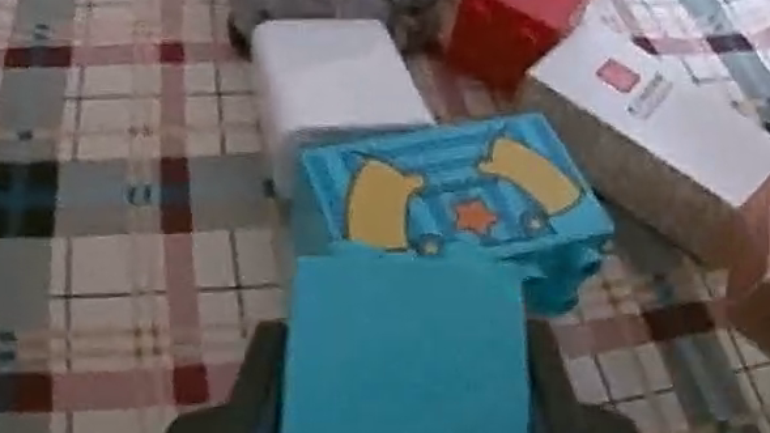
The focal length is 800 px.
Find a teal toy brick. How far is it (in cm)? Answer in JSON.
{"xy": [404, 423], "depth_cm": 9.3}
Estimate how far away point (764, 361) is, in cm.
19.3
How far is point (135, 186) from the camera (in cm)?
19.7
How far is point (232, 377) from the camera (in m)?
0.167
